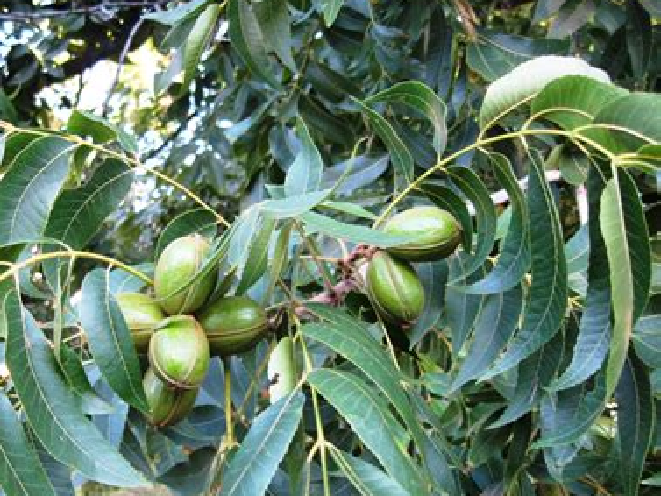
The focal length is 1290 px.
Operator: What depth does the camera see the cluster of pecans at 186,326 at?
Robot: 66.4 cm
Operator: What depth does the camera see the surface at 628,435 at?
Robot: 64.6 cm
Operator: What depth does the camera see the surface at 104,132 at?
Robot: 70.4 cm
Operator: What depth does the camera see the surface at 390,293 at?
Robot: 70.0 cm
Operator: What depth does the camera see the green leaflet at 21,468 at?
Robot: 57.9 cm
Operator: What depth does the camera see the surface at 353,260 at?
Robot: 73.5 cm
